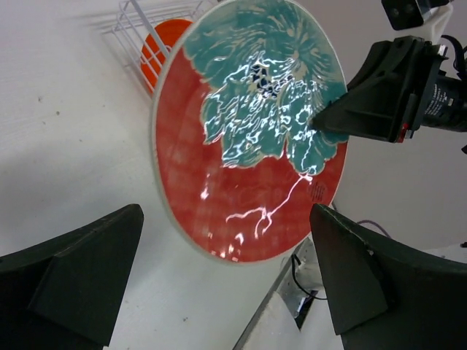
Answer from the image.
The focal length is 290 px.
Query: Please report the left/right offset of the orange plate at 171,29 from the gripper. Measure in cm.
Result: 9.6 centimetres left
Query: Question for the scene: gripper goes 50 centimetres ahead in its facing direction — is the orange plate at 171,29 still beyond it?
Result: Nope
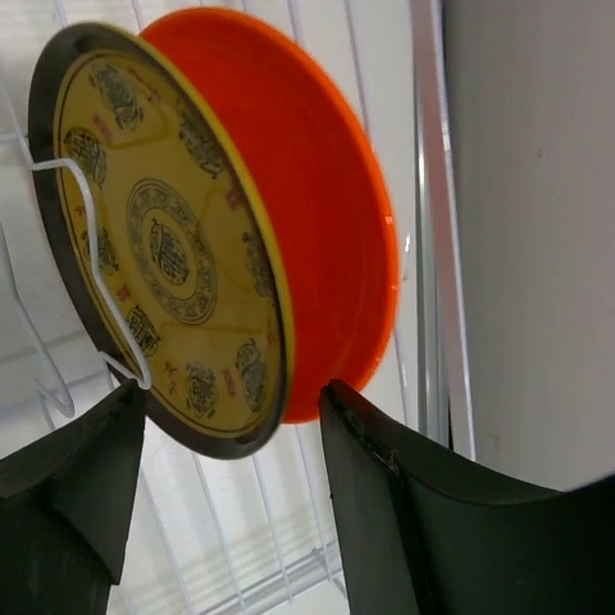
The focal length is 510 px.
Query: Please report the left/right offset of the orange plate at 303,144 from the gripper. Measure in cm.
Result: 2.1 centimetres right
Query: Question for the scene: gripper goes 2 centimetres ahead in its facing direction — is the orange plate at 303,144 still beyond it?
Result: Yep
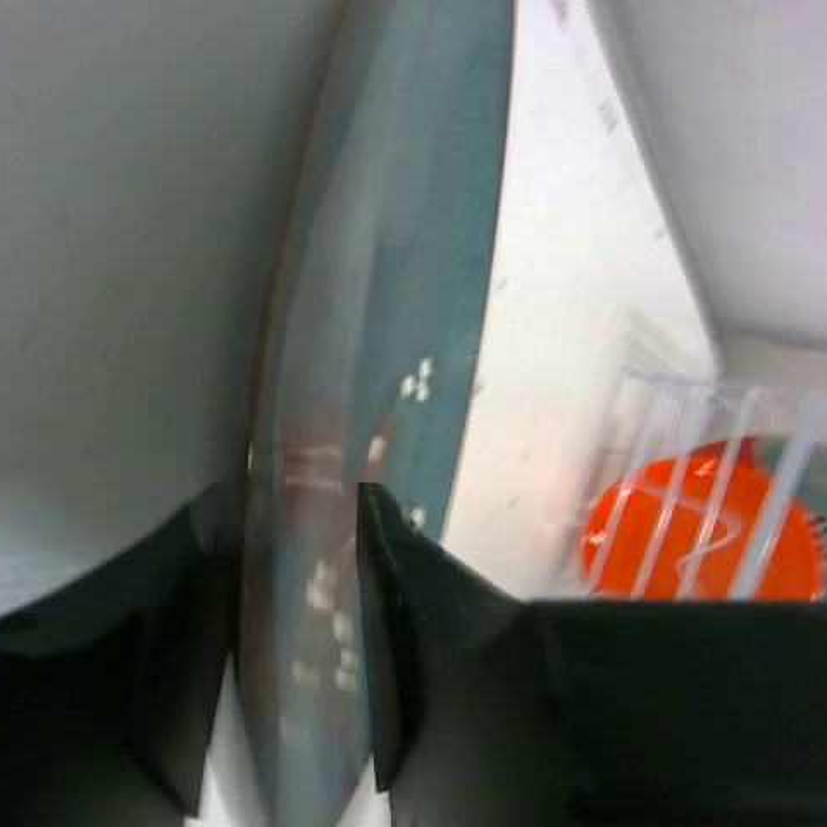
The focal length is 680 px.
Query: Please report the left/right offset of the orange plate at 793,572 from the gripper. Measure in cm.
Result: 32.5 centimetres right
Query: Question for the scene: gripper goes 28 centimetres ahead in its facing direction — is the orange plate still beyond it?
Result: Nope
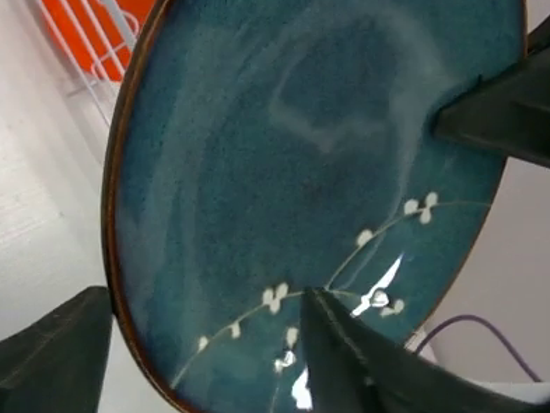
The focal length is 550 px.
Query: Please report the left/right offset of the teal plate at 279,167 from the gripper. Measure in cm.
Result: 2.4 centimetres right
Query: Question for the scene: gripper goes 9 centimetres ahead in its facing direction — is the teal plate at 279,167 still beyond it?
Result: Nope
